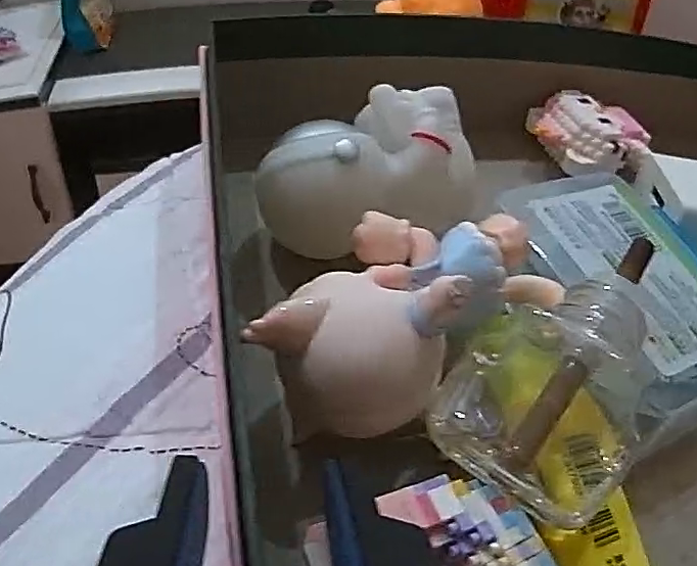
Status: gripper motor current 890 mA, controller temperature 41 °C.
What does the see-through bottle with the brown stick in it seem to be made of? Clear glass or plastic
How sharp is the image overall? Somewhat soft and blurry
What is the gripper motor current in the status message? The gripper motor current is 890 mA.
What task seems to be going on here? A gripper seems to be reaching over an open box of small items, perhaps to pick one up or put one in.
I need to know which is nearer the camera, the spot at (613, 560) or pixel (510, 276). the spot at (613, 560)
